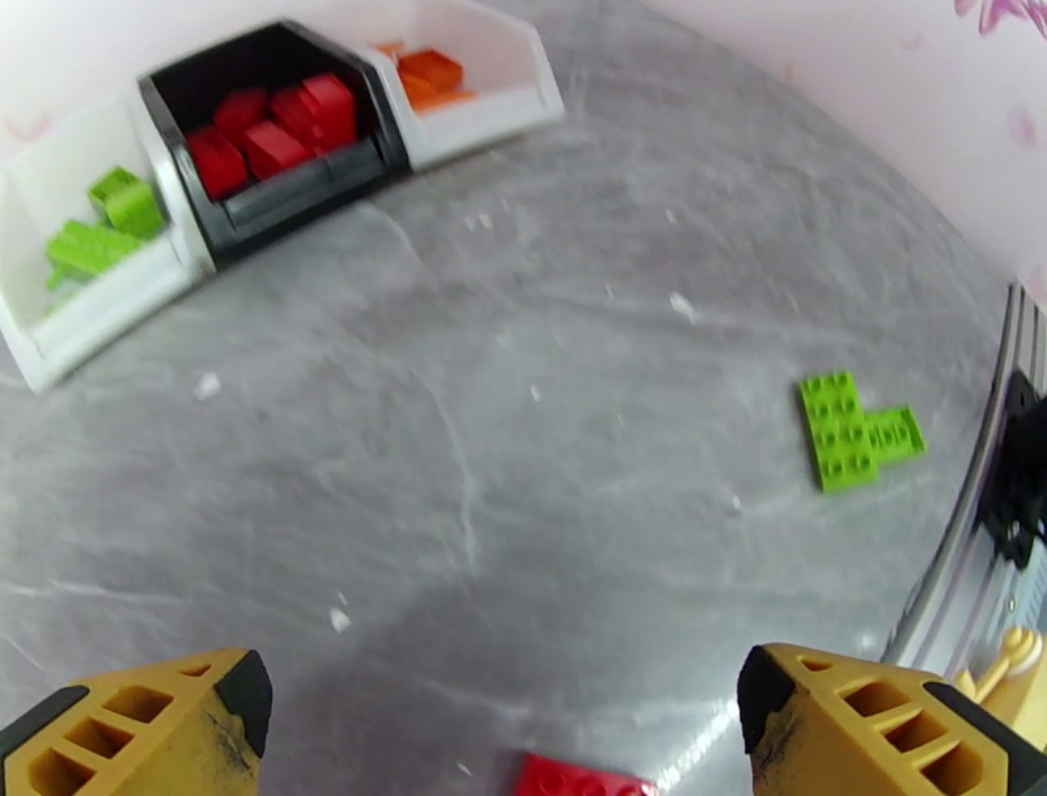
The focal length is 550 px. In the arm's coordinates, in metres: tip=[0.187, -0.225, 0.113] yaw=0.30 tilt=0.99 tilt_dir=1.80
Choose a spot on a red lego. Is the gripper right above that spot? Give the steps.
Red lego: at (576, 775)
Where the gripper would land: (479, 688)
Offset right in the image ~ 0.037 m
Offset up in the image ~ -0.037 m
Image right, in the arm's axes = (cos(yaw), sin(yaw)) = (cos(0.30), sin(0.30)) = (0.955, 0.296)
Image up, in the arm's axes = (-sin(yaw), cos(yaw)) = (-0.296, 0.955)
Move = offset right * image right + offset up * image up = 0.037 * (0.955, 0.296) + (-0.037) * (-0.296, 0.955) = (0.046, -0.024) m
New position = tip + move = (0.187, -0.225) + (0.046, -0.024) = (0.233, -0.249) m
Length of the move = sqrt(0.046**2 + (-0.024)**2) = 0.052 m
Lined up (within 0.02 m)? 0.052 >= 0.02, so no
